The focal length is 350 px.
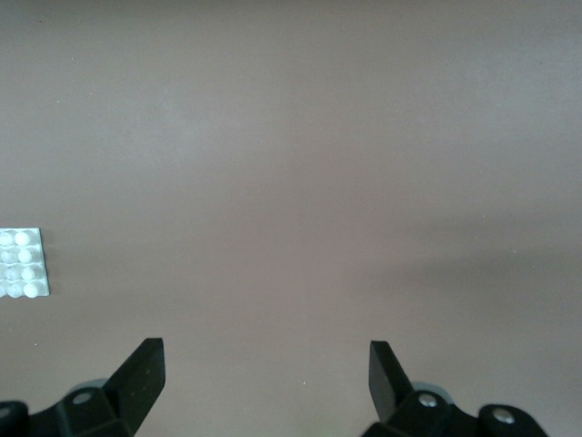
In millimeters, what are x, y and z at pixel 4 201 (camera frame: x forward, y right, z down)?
(622, -516, -33)

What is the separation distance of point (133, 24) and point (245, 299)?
19.18 inches

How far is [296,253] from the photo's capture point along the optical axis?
60.1 cm

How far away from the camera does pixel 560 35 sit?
1.682 ft

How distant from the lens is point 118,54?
56.2 cm

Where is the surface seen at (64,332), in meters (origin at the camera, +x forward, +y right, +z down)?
(0.661, -0.435, 0.214)

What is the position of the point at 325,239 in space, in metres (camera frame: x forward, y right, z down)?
(0.593, 0.053, 0.034)

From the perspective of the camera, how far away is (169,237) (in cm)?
61.2

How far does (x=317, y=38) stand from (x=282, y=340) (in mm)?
506

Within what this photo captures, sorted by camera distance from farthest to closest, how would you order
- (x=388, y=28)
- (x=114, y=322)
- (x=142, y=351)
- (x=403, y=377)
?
(x=114, y=322) > (x=388, y=28) > (x=142, y=351) > (x=403, y=377)

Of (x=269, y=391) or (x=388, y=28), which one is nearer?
(x=388, y=28)

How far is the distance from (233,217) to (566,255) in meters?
0.551

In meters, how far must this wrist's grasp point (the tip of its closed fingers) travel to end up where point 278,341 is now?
0.496

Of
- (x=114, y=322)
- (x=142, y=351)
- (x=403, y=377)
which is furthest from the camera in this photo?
(x=114, y=322)

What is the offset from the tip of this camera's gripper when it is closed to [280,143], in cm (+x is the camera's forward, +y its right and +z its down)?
(40.6, -1.0, -18.3)

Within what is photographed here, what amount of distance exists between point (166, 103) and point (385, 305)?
0.498 metres

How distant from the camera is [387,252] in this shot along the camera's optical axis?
1.934 ft

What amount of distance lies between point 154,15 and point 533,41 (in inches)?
22.76

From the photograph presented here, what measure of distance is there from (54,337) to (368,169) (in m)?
0.660

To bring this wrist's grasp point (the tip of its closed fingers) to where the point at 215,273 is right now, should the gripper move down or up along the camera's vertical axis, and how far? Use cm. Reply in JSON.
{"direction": "down", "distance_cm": 3.4}

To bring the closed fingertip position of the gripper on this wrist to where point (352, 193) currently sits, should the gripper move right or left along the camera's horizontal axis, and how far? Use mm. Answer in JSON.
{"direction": "right", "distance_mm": 107}

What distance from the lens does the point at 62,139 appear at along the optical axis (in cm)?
59.5

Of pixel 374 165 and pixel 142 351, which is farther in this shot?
pixel 374 165

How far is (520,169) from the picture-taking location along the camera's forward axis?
551mm

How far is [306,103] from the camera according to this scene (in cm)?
55.6

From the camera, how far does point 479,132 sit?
21.46 inches

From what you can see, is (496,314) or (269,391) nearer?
(496,314)
